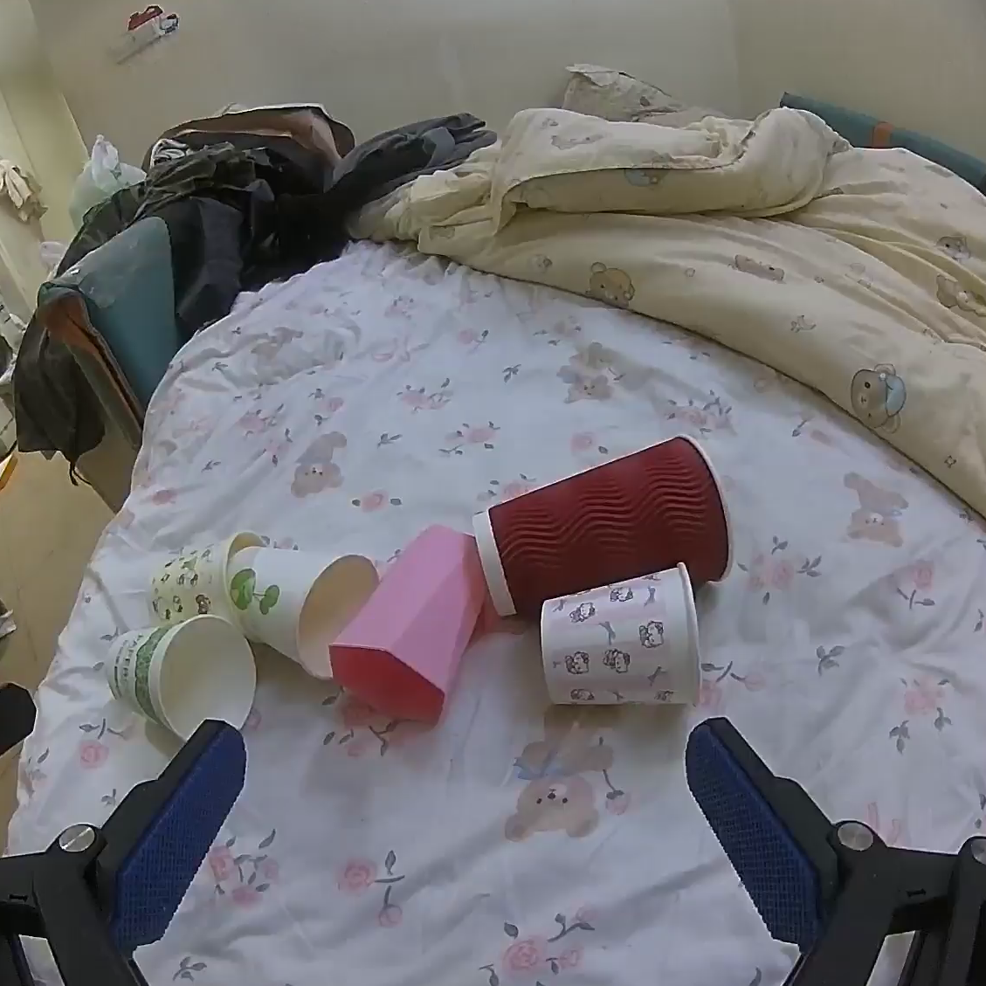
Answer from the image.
A person faces the camera. To push the cartoon cup at (624, 643) toward the pink angular cup at (396, 658), which way should they slide it, their right or left?
Right.
If this photo were printed on thin paper and viewed from the printed side, on which side would the dark red ribbed cup at (644, 513) be: left or right?
Right.
If the dark red ribbed cup at (644, 513) were pushed directly toward the centre of the photo, which way would it move in the image, left or right?
Left.
